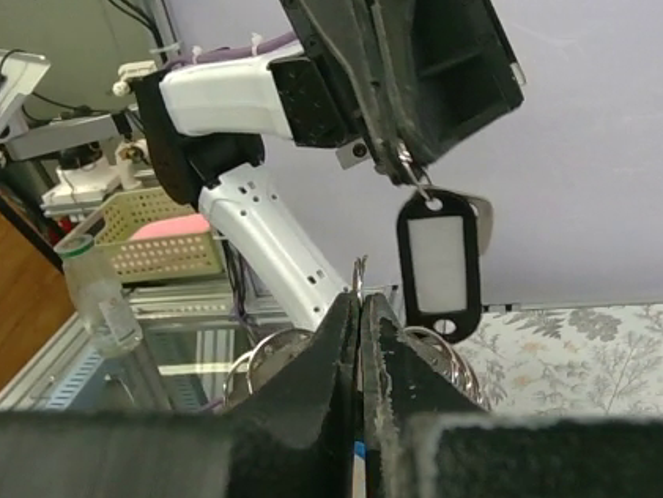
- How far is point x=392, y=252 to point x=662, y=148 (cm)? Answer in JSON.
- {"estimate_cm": 36.1}
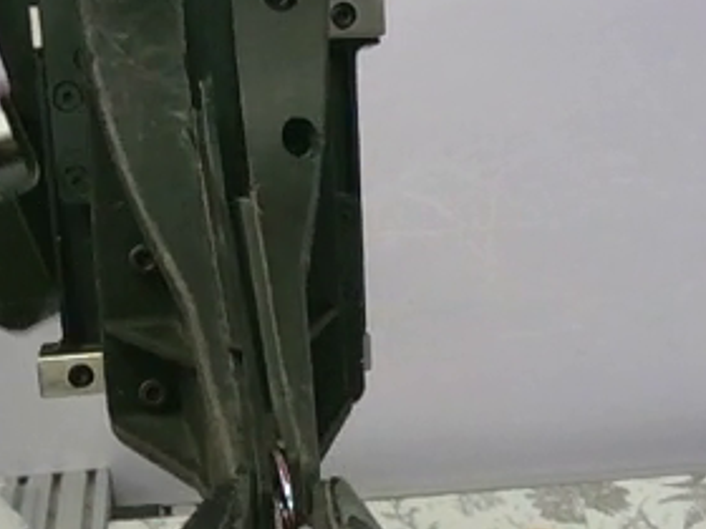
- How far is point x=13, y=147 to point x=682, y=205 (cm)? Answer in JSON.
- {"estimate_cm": 62.9}
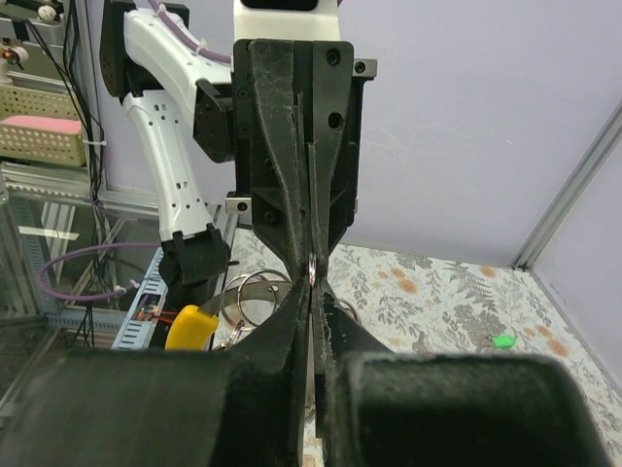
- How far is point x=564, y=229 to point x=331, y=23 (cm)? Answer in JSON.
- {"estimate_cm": 87.9}
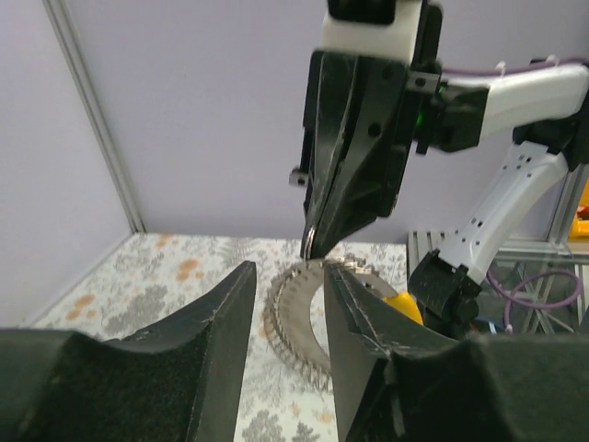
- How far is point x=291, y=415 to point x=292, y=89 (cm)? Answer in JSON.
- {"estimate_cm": 59.2}
